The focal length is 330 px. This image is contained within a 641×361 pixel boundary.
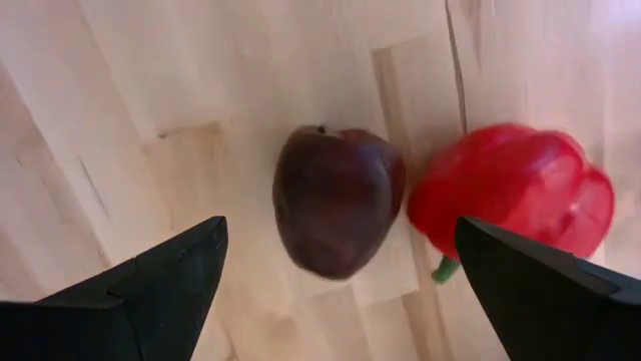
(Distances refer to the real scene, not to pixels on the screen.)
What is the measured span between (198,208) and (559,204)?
179mm

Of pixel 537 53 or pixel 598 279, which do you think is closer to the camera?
pixel 598 279

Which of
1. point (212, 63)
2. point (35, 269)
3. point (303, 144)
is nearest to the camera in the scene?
point (303, 144)

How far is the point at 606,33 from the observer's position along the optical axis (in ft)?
0.593

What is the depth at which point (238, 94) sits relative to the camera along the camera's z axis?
0.567 ft

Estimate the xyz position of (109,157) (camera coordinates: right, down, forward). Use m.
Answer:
(-0.115, -0.013, 0.176)

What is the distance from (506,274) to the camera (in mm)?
84

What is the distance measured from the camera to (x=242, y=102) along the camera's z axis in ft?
0.572

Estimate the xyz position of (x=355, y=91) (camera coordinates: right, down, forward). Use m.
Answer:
(0.019, -0.049, 0.178)

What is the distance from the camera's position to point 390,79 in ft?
0.583

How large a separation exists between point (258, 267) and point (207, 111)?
9.8cm

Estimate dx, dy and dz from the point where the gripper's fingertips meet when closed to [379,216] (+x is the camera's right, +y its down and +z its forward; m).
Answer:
(0.015, -0.003, 0.033)

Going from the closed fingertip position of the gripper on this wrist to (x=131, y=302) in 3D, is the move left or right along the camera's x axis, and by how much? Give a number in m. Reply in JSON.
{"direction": "left", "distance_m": 0.045}

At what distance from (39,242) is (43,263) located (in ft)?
0.045

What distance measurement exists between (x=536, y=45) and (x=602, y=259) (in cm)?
16.0

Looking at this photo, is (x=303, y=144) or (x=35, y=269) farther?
(x=35, y=269)

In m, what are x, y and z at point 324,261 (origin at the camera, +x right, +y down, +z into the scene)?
(0.002, 0.036, 0.148)

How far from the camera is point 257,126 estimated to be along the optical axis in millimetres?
179

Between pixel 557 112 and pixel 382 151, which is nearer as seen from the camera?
pixel 382 151

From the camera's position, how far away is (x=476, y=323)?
0.234m

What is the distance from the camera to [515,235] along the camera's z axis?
9.0cm

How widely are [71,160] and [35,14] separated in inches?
2.81

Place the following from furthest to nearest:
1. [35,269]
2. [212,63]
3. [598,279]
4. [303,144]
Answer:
[35,269] > [212,63] > [303,144] > [598,279]

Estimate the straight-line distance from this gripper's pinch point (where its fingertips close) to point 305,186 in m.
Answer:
0.039

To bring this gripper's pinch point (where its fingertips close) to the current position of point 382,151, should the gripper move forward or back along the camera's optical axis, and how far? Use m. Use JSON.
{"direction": "forward", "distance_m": 0.037}

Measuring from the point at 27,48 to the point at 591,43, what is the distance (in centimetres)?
29.7

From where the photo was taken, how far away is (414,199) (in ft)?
0.542
